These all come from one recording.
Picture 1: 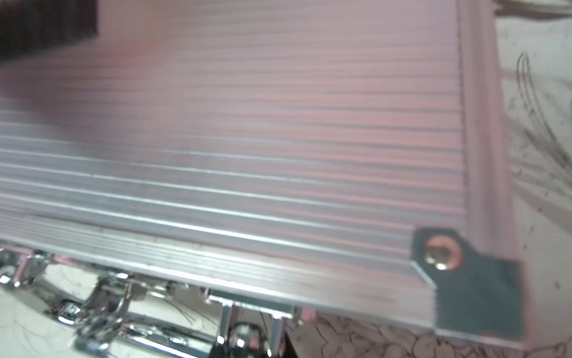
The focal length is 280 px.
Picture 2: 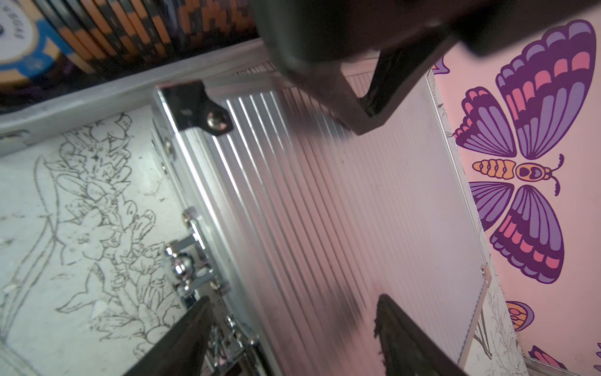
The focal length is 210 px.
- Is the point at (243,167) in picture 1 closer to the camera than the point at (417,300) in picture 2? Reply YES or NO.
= YES
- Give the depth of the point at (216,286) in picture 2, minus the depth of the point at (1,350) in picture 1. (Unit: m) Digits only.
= -0.046
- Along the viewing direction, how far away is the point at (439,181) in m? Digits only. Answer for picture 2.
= 0.170
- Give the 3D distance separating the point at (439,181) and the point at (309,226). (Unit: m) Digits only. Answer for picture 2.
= 0.138
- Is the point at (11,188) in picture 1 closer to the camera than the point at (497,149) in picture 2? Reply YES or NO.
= YES
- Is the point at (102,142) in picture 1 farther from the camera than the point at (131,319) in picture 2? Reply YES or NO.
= NO
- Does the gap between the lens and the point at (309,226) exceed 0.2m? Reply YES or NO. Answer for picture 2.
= NO
